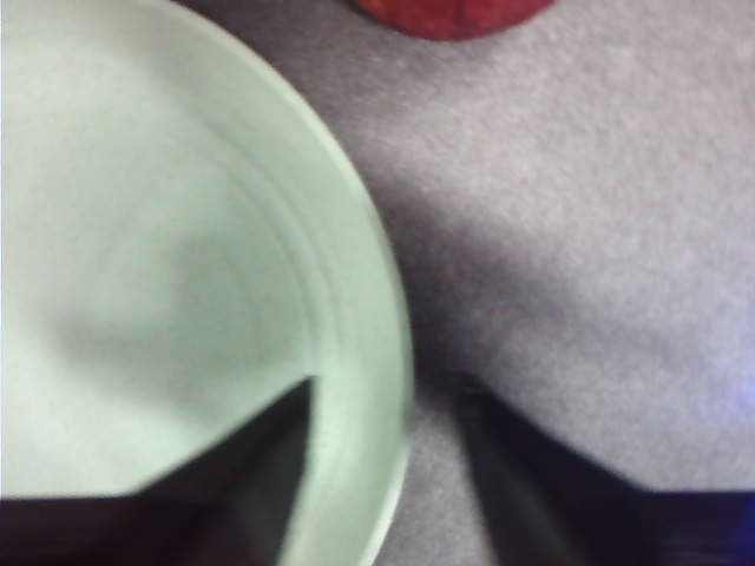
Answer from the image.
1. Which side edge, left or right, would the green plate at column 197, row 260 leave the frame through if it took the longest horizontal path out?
right
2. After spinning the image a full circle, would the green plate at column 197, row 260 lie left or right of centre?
left
